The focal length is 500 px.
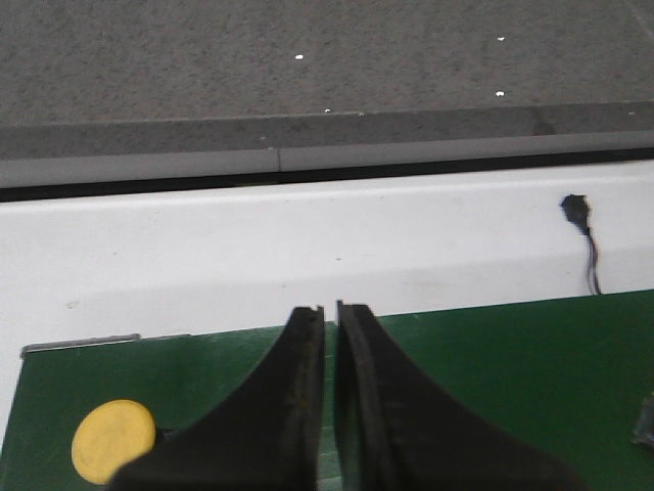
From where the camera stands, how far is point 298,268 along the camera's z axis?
45.2 cm

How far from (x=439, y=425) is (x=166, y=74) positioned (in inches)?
17.88

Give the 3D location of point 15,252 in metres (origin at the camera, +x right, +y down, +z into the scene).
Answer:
(-0.281, 0.026, 0.456)

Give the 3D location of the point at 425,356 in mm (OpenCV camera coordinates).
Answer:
(66, 90, 340)

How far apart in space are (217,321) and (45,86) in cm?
25.7

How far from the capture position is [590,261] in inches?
18.21

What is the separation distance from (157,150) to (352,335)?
15.60 inches

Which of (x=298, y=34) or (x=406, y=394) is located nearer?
(x=406, y=394)

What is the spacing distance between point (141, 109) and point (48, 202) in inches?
5.81

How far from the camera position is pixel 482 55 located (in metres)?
0.487

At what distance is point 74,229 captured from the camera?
472mm

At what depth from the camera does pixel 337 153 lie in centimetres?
49.3

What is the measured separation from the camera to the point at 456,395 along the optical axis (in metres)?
0.326

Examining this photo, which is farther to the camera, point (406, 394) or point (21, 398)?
point (21, 398)

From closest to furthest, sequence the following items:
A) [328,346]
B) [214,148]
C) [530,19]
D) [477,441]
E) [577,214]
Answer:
[477,441] → [328,346] → [214,148] → [577,214] → [530,19]

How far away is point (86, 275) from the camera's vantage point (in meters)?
0.443

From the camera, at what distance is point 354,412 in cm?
8.5

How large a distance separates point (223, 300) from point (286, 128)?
160 millimetres

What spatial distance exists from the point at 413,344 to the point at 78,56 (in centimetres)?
39.6

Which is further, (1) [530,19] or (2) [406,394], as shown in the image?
(1) [530,19]

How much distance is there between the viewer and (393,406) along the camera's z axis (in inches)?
2.89

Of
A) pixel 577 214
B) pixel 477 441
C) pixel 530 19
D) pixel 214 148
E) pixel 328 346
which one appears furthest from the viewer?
pixel 530 19

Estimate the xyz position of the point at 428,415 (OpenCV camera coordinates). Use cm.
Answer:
(1.4, 2.7, 7.1)
